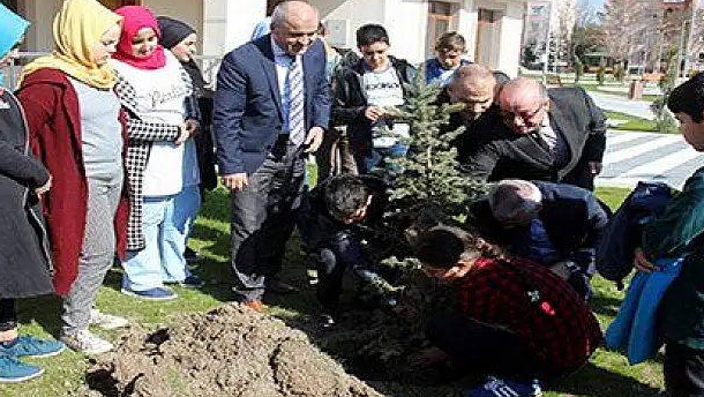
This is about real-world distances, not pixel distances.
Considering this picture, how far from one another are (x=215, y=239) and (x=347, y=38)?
9.40 m

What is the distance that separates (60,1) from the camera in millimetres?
11616

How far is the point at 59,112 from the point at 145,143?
1.01 metres

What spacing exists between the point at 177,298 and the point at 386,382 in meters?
1.74

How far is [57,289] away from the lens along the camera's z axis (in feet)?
12.5

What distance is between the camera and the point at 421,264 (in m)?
3.78

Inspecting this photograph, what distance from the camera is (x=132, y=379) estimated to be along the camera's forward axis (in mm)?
3506

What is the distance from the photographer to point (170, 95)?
4.73m

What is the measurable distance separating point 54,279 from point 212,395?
1.07 m

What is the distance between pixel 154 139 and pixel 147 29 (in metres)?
0.64

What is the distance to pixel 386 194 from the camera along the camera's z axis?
14.7 ft

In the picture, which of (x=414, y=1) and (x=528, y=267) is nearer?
(x=528, y=267)

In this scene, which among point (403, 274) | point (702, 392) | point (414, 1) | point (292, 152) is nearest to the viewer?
point (702, 392)

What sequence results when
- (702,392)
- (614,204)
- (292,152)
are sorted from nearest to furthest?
(702,392) → (292,152) → (614,204)

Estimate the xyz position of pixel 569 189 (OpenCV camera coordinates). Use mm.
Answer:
(1232, -49, 4474)

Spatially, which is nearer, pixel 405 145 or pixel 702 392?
pixel 702 392

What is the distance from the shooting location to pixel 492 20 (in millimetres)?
23551

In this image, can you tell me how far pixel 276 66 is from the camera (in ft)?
15.5

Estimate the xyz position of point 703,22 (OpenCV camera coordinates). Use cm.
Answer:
(2176, -1090, 4921)

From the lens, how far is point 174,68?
15.9 ft

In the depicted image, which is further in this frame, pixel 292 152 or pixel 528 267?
pixel 292 152

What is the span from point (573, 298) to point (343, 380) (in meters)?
1.16

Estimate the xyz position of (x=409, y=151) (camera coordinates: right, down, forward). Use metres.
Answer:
(0.31, -0.25, 4.26)
